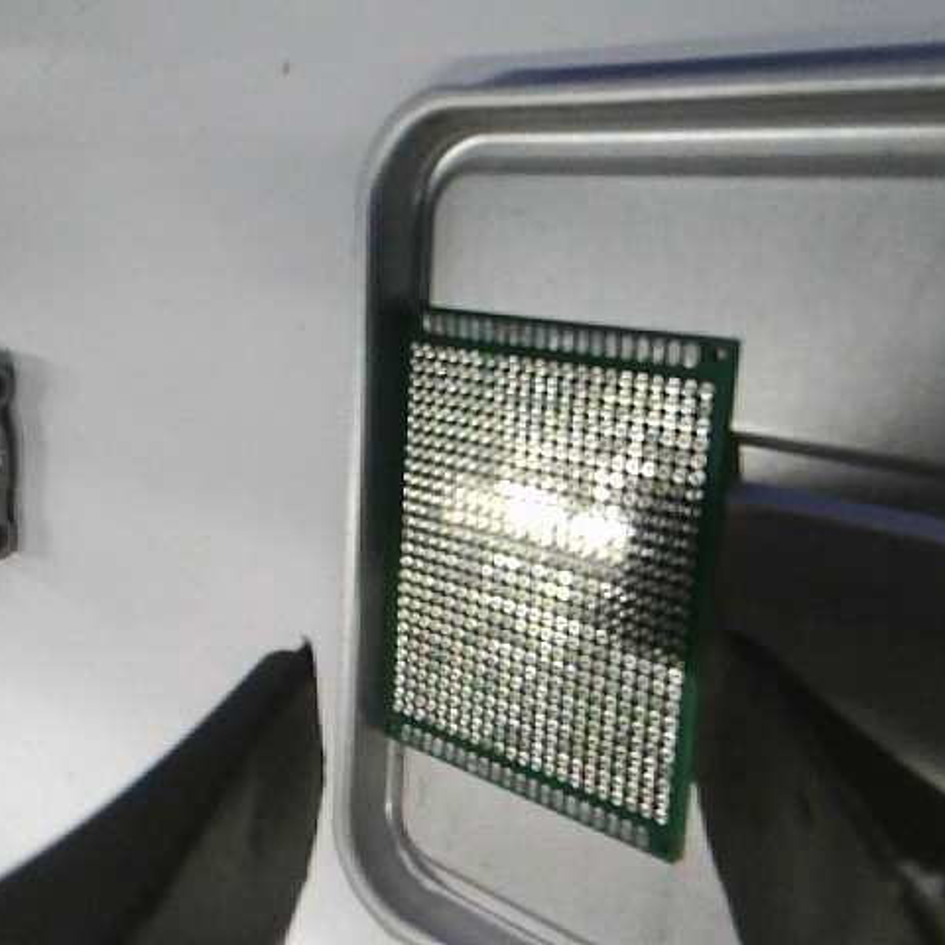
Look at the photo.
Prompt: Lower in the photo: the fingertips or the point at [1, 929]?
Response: the point at [1, 929]

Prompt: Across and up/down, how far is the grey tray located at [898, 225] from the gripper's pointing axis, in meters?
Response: 0.047 right, 0.055 up

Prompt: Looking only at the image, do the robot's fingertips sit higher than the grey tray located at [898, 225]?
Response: no

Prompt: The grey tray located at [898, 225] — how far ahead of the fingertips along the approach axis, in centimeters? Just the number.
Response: 2.4

